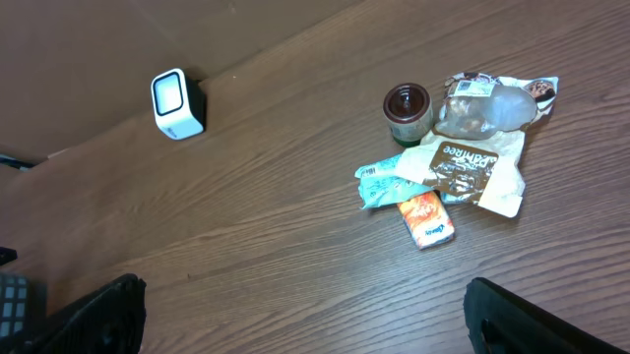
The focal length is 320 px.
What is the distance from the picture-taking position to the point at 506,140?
1.280 ft

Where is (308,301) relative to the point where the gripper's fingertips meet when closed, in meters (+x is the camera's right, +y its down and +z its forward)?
(-0.005, 0.154, 0.383)

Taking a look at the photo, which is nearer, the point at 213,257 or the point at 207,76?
the point at 213,257

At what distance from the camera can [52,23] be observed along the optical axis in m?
0.58

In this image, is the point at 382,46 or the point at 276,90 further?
the point at 276,90

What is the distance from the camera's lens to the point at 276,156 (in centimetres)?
59.5

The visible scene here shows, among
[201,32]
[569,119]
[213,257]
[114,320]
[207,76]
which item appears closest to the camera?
[114,320]

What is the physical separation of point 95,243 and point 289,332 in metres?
0.51

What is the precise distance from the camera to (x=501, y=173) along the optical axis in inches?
14.76

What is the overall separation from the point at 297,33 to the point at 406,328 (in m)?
0.60

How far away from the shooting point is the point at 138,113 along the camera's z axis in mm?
817

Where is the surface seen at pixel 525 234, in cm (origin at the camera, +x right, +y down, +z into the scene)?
(26.9, 7.4, 39.9)

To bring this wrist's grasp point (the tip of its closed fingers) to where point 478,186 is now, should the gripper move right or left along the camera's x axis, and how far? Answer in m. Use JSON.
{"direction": "right", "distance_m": 0.201}

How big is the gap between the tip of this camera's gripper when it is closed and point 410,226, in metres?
0.37

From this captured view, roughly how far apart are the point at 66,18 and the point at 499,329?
77.6 centimetres

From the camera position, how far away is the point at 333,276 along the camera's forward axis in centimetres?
47.6

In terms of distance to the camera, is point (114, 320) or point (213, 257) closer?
point (114, 320)

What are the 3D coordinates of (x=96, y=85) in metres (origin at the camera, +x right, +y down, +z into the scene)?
(-0.493, -0.208, 0.726)

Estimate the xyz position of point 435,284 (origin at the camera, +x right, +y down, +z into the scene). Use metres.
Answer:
(0.163, 0.144, 0.420)

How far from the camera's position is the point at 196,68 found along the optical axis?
2.397ft

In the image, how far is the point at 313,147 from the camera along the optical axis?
57.0 centimetres

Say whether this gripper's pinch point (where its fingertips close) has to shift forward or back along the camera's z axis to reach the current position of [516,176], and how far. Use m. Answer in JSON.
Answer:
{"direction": "forward", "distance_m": 0.277}

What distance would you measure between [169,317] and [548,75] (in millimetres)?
721

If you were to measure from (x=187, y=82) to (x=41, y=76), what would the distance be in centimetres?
32.4

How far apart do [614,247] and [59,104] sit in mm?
1067

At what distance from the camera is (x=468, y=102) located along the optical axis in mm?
452

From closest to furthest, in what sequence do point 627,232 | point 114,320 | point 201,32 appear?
1. point 114,320
2. point 627,232
3. point 201,32
